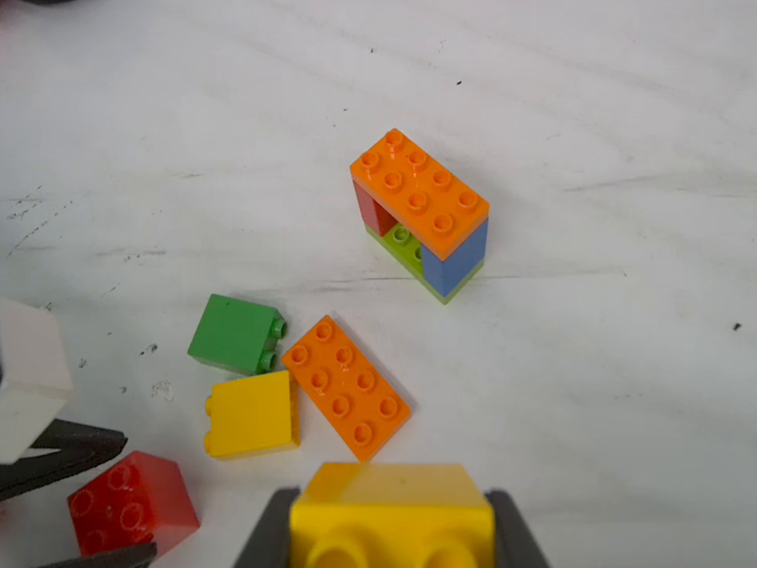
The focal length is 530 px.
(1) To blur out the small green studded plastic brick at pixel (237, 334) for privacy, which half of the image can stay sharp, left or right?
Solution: right
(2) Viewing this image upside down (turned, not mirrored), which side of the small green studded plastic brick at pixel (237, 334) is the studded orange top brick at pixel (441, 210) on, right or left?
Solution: left
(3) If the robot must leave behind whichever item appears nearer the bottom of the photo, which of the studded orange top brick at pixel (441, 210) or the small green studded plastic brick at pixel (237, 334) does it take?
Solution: the studded orange top brick
